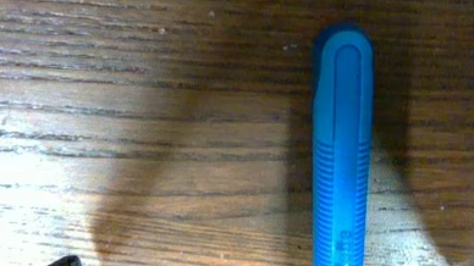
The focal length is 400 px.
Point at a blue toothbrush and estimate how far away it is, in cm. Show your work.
Position in the image: (342, 48)
Edge pixels: (313, 189), (367, 189)
Size in pixels = 367 - 313 = 54 px
True size ≈ 1.0 cm
Distance = focal length · true size / size in pixels = 400 · 1.0 / 54 = 7.4 cm
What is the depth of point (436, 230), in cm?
9.6
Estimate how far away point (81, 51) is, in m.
0.077
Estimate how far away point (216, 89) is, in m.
0.081
